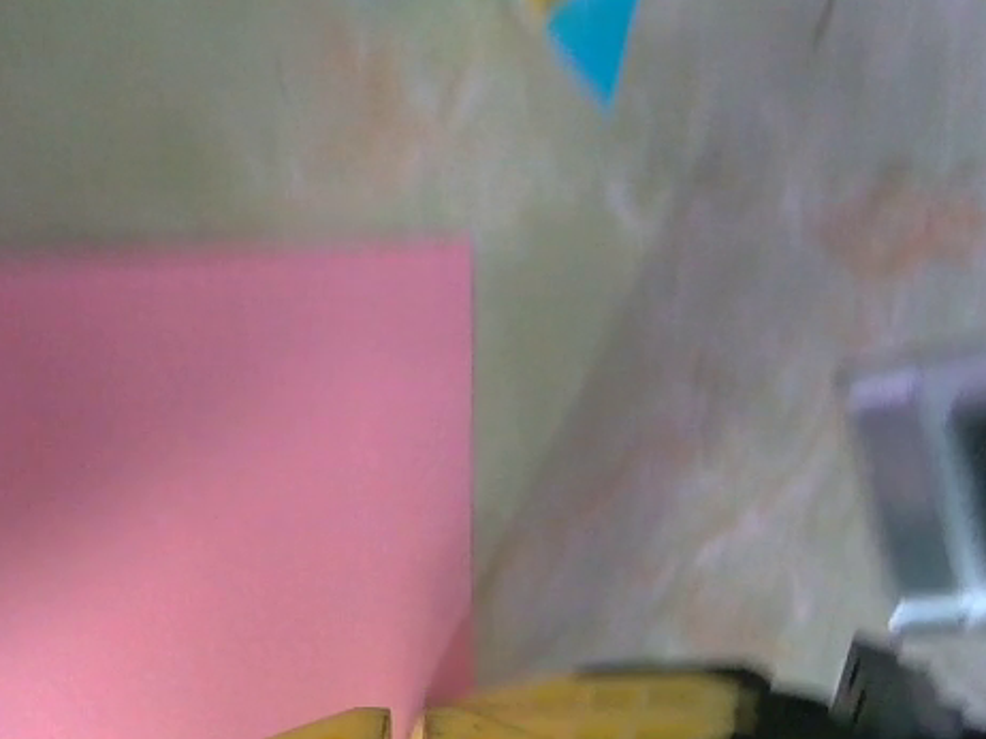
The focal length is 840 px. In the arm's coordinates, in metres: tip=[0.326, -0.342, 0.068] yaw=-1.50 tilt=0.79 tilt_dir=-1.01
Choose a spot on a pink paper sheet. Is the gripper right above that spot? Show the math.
Pink paper sheet: pixel (199, 475)
Where the gripper would land: (192, 575)
Offset right in the image ~ 0.001 m
Offset up in the image ~ 0.017 m
Image right, in the arm's axes = (cos(yaw), sin(yaw)) = (cos(-1.50), sin(-1.50)) = (0.071, -0.997)
Image up, in the arm's axes = (-sin(yaw), cos(yaw)) = (0.997, 0.071)
Move = offset right * image right + offset up * image up = 0.001 * (0.071, -0.997) + 0.017 * (0.997, 0.071) = (0.017, 0.000) m
Target = tip + move = (0.326, -0.342) + (0.017, 0.000) = (0.343, -0.342) m
Length of the move = sqrt(0.017**2 + 0.000**2) = 0.017 m
Lined up (within 0.02 m)? 0.017 < 0.02, so yes
